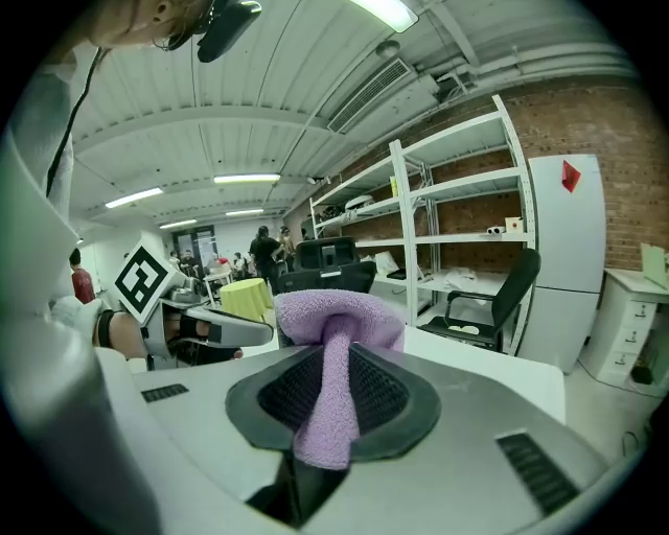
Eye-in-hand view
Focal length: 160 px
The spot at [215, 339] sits 13.1 centimeters from the camera.
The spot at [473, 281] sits 110.7 centimeters from the camera.
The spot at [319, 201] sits 269.4 centimeters from the camera.
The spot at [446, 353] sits 32.5 centimeters from the camera.
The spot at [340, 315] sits 10.4 centimeters from the camera.
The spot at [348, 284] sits 81.9 centimeters from the camera.
